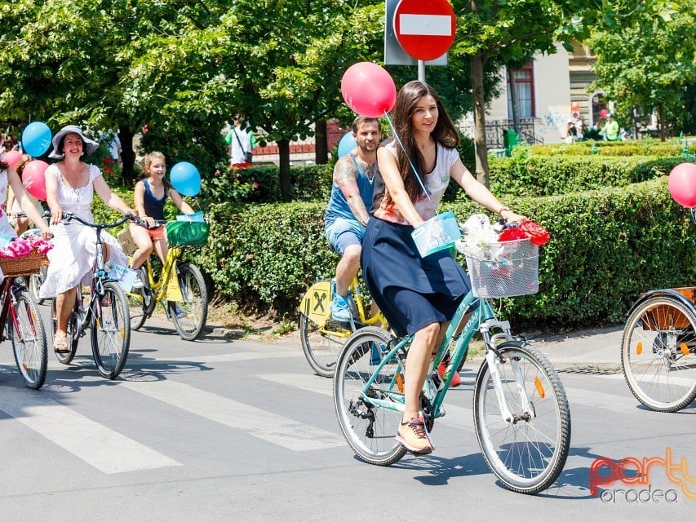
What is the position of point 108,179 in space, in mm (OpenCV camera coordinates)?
(-3798, -1298, 33741)

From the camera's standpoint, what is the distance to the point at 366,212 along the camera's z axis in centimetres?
1489

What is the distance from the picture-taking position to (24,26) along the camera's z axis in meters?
29.8

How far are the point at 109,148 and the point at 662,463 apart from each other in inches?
1036

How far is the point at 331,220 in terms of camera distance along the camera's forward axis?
1609 cm

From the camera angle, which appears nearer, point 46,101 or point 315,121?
point 315,121

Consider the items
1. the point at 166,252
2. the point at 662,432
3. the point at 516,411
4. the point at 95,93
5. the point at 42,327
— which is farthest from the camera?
the point at 95,93

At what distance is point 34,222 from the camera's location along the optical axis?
51.8 ft

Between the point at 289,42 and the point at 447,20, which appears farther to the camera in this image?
the point at 289,42

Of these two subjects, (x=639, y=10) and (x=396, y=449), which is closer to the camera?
(x=396, y=449)

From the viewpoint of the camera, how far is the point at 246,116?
24.1 meters

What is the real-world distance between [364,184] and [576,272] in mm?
4035

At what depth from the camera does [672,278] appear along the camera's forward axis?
20488mm

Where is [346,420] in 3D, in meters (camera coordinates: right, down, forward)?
(-0.01, 0.87, 11.61)

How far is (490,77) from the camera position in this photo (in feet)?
197

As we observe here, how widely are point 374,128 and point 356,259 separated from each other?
3.23ft

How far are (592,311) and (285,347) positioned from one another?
292 cm

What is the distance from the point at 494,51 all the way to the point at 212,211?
4897mm

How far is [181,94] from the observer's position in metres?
22.6

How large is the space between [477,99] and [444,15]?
9.82 m

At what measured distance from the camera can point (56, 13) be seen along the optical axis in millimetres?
26544

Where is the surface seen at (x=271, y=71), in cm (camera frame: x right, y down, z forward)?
(-83, -204, 2296)

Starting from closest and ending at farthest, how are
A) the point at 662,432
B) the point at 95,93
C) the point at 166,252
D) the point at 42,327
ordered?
1. the point at 662,432
2. the point at 42,327
3. the point at 166,252
4. the point at 95,93
